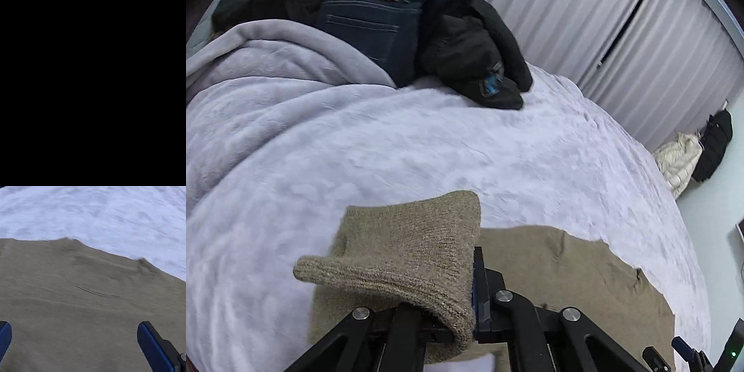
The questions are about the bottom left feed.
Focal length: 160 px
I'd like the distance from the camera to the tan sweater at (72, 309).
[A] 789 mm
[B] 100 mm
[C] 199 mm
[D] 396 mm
[C] 199 mm
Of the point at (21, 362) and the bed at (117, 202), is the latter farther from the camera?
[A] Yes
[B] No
[A] Yes
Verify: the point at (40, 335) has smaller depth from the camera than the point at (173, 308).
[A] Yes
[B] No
[A] Yes
